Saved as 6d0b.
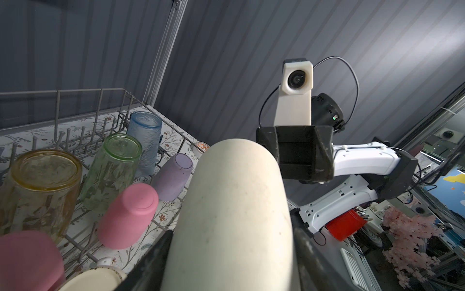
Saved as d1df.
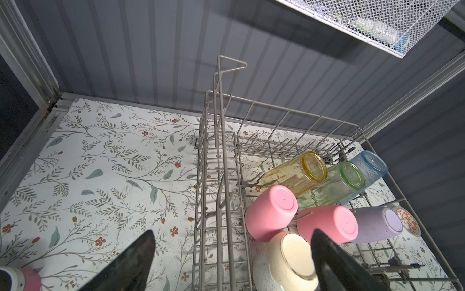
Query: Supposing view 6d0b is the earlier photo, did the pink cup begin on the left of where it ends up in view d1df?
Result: Yes.
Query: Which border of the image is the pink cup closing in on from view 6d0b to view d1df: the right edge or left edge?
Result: Right edge.
